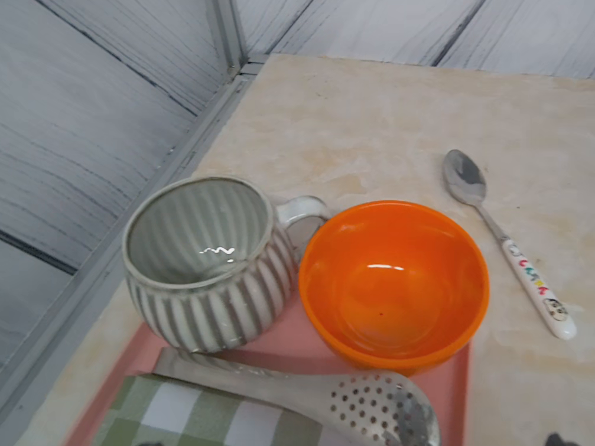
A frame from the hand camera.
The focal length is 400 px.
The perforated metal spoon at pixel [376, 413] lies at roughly 18.2 centimetres from the camera.
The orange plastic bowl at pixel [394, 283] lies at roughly 26.5 centimetres from the camera.
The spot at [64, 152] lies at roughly 37.7 centimetres from the camera.
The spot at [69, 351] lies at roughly 30.2 centimetres from the camera.
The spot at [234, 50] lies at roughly 53.6 centimetres from the camera.
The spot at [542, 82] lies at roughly 44.2 centimetres from the camera.
